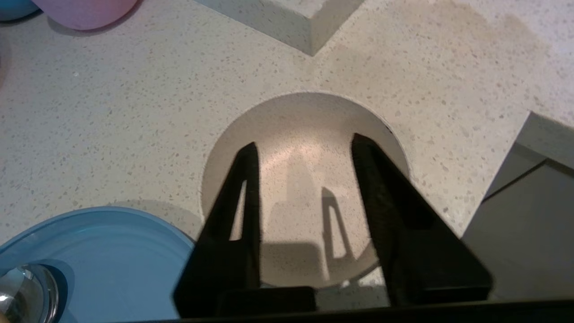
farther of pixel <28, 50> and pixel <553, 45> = pixel <28, 50>
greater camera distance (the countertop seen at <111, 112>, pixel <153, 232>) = the countertop seen at <111, 112>
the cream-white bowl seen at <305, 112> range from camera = 201 mm
